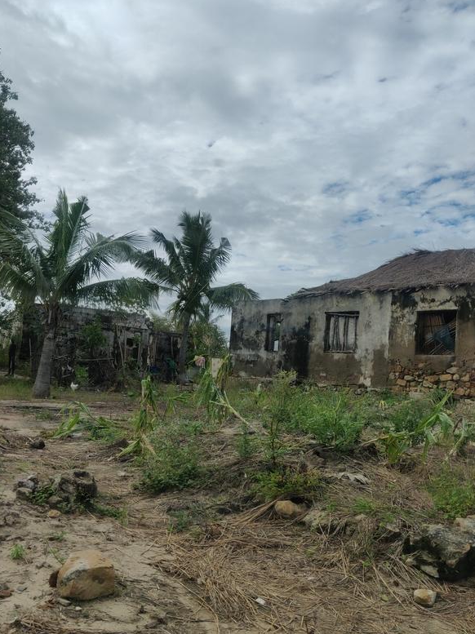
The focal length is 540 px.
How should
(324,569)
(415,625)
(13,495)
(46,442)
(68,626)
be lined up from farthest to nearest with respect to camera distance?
1. (46,442)
2. (13,495)
3. (324,569)
4. (415,625)
5. (68,626)

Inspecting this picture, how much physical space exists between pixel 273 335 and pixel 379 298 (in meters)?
3.83

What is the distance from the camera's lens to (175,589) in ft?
9.81

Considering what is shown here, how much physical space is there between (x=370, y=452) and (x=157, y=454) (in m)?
2.14

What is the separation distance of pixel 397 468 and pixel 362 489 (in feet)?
2.22

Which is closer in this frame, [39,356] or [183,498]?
[183,498]

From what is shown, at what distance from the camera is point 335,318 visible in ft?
47.0

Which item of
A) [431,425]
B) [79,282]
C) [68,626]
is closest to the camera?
[68,626]

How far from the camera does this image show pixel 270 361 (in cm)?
1587

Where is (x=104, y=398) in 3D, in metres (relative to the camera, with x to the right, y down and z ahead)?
(-3.54, 2.19, 14.20)

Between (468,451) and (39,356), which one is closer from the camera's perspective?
(468,451)

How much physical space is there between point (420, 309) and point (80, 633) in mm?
11388

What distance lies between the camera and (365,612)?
2.90 meters

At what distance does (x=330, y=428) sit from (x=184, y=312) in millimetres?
13679

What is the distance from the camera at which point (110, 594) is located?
8.92 ft

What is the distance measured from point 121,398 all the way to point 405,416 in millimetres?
9884

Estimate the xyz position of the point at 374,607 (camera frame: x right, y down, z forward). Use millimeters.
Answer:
(774, 1644, 2968)

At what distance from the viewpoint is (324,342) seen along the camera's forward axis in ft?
47.0

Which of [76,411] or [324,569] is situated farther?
[76,411]

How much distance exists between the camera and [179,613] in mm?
2711

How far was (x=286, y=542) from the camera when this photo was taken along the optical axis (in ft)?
12.6

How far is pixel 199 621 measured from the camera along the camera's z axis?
266cm

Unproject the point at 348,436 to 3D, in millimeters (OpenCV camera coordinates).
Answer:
(1067, 1155, 5166)
